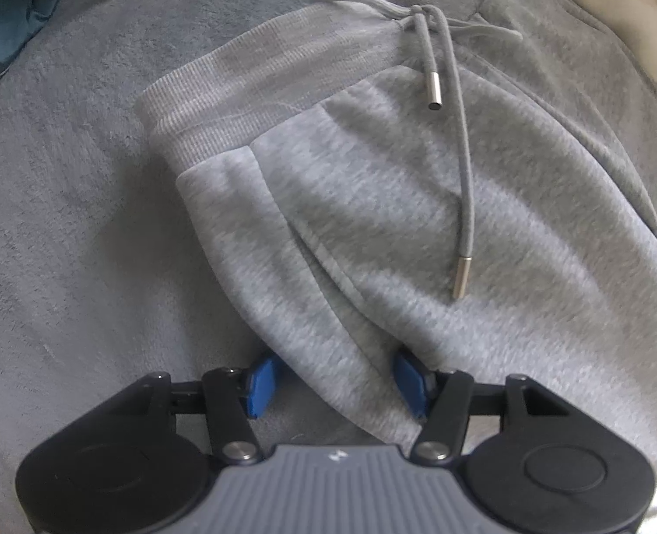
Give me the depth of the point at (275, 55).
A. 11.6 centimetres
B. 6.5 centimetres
A
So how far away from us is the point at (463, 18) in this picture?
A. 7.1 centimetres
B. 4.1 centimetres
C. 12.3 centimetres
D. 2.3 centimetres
C
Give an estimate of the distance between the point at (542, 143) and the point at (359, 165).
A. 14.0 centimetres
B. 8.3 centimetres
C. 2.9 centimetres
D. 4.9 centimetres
B
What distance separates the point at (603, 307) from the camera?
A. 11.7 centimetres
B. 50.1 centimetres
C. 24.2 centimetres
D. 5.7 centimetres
A
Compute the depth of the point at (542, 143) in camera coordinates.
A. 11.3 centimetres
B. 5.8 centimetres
A
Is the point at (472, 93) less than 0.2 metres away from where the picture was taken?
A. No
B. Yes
B
